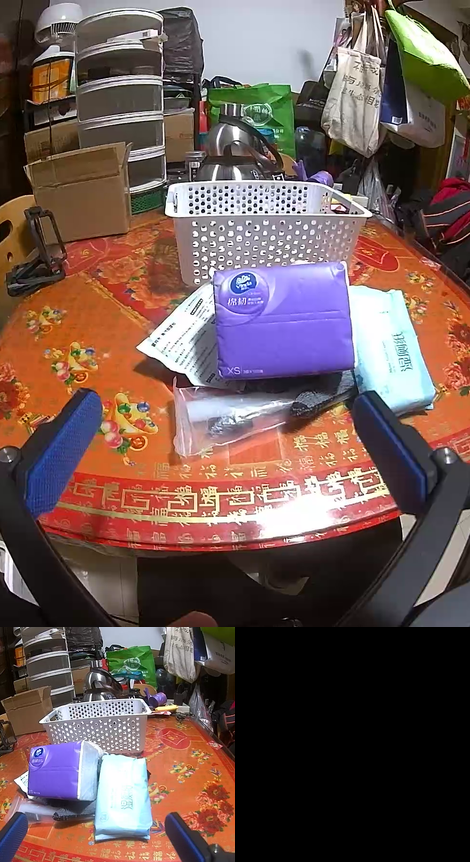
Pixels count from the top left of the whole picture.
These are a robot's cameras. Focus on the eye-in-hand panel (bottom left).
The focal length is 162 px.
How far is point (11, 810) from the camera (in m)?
0.325
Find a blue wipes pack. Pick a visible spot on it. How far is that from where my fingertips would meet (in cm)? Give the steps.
Where the fingertips would meet: at (97, 810), depth ≈ 12.9 cm
Blue wipes pack: at (122, 798), depth ≈ 24.9 cm
Forward = object depth - fingertip depth = 24.9 - 12.9 = 12.0 cm
Right of the fingertips ≈ 4.0 cm
Down from the fingertips ≈ 1.5 cm
Distance = √(forward² + right² + down²) = √(12.0² + 4.0² + 1.5²) = 12.7 cm
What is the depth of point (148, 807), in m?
0.243
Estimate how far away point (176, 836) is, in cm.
8.8
